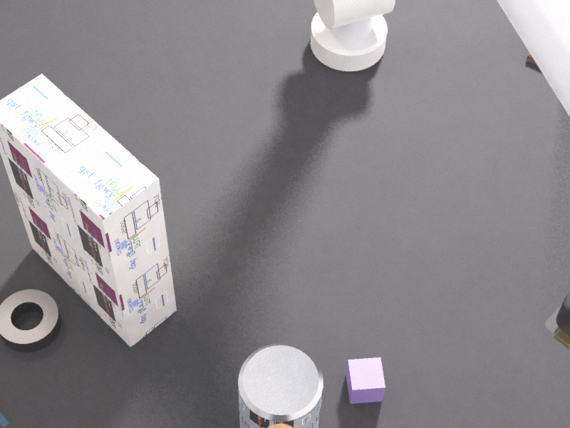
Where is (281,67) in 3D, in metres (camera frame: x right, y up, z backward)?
(-0.005, 0.176, -1.255)

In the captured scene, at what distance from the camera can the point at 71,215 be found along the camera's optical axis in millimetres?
913

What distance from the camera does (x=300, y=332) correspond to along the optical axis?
3.460 ft

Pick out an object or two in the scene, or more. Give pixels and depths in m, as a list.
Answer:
- can (280,388): 0.900 m

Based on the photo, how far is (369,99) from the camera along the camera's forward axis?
1.230m

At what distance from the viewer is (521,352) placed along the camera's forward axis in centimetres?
104.7

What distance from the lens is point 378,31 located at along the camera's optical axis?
1244 millimetres

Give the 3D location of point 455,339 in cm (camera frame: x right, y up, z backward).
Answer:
(17.2, -12.6, -105.4)

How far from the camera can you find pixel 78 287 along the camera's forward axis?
105.2 cm

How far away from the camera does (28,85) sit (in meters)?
0.932

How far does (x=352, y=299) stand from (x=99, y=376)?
10.50 inches

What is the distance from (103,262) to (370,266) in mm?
305

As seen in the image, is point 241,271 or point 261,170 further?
point 261,170

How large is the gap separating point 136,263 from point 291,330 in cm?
19.5

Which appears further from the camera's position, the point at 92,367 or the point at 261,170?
the point at 261,170

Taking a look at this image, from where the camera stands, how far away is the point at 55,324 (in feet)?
3.388

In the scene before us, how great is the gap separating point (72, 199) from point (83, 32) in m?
0.456

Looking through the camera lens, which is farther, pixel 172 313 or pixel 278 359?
pixel 172 313
